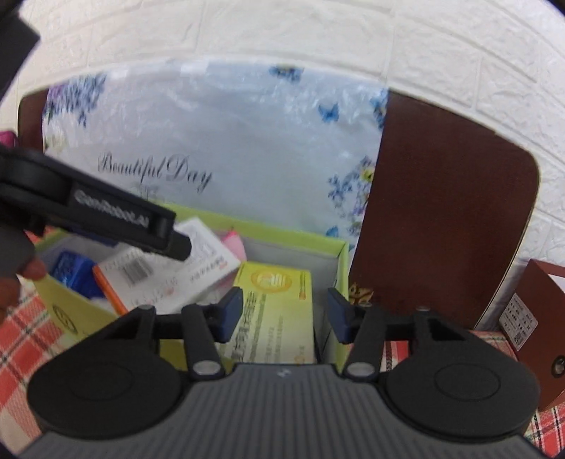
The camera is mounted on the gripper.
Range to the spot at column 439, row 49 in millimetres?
185

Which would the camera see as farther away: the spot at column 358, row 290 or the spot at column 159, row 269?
spot at column 358, row 290

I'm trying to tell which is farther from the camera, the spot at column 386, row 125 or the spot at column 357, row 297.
spot at column 357, row 297

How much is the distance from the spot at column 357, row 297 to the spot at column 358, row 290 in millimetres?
10

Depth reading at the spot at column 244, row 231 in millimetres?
267

